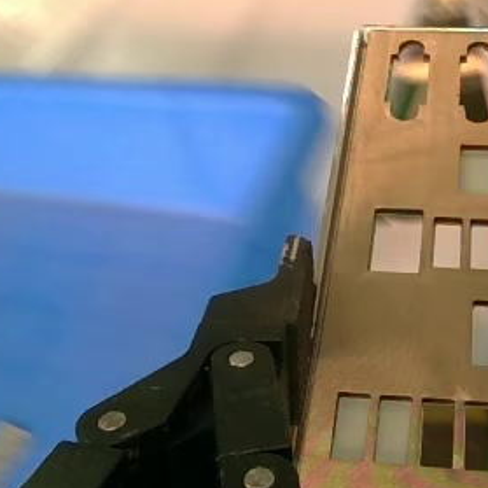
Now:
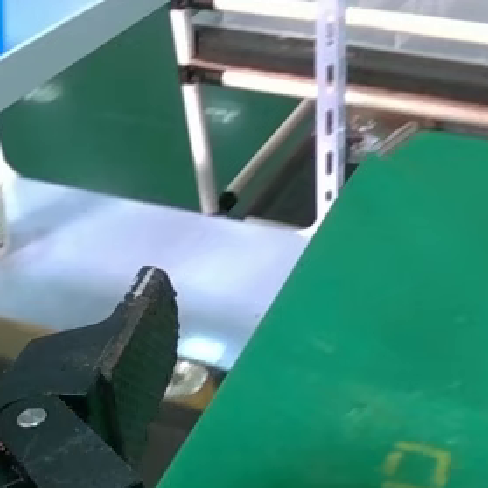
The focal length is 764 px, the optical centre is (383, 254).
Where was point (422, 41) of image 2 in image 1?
out of view
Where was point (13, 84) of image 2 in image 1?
hidden
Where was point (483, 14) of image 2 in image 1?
out of view
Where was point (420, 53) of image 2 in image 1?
out of view
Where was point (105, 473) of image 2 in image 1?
on the gripper
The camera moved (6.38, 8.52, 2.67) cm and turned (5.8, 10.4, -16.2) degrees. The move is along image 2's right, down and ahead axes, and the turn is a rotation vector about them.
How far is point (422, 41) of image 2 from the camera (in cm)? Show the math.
Match in image 1: out of view, so can't triangulate
Depth by eye: about 103.8 cm
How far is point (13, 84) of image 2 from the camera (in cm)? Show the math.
Match in image 1: hidden, so can't triangulate
Depth by eye: about 32.4 cm
